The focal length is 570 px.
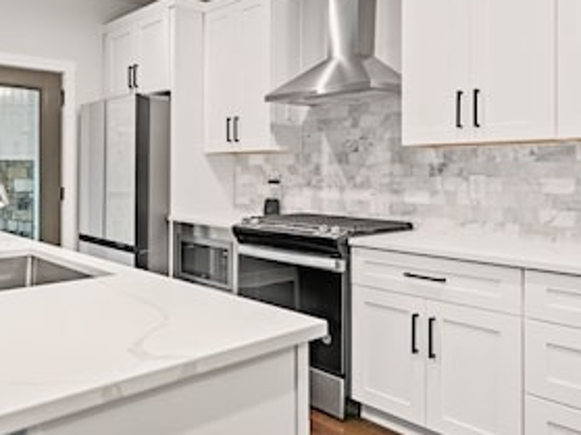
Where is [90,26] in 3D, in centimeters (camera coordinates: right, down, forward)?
(-163, -156, 434)

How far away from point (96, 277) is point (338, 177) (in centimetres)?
219

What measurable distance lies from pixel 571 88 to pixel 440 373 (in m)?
1.30

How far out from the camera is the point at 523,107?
2.65 m

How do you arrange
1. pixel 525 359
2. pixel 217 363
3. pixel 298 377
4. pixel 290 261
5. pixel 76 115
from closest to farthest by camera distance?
pixel 217 363, pixel 298 377, pixel 525 359, pixel 290 261, pixel 76 115

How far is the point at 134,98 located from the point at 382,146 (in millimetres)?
1681

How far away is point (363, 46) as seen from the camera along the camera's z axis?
3326 mm

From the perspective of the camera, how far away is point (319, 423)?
9.57ft

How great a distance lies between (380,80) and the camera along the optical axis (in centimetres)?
310

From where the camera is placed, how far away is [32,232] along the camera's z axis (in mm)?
4140

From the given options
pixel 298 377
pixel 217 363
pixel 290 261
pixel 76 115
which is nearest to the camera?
pixel 217 363

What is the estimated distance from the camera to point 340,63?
325cm

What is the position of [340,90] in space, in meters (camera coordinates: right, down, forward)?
(0.24, -0.69, 3.09)

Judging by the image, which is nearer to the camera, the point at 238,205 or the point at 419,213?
the point at 419,213

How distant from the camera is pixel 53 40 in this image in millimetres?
4093

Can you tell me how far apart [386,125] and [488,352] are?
1452mm

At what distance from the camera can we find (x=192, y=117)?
402 centimetres

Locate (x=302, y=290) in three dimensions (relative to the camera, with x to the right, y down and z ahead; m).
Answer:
(0.04, 0.38, 3.10)

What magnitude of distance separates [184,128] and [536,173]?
2.21 metres

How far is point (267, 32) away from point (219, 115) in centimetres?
67

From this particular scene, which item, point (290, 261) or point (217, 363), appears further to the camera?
point (290, 261)

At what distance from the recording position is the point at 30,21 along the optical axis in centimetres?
394
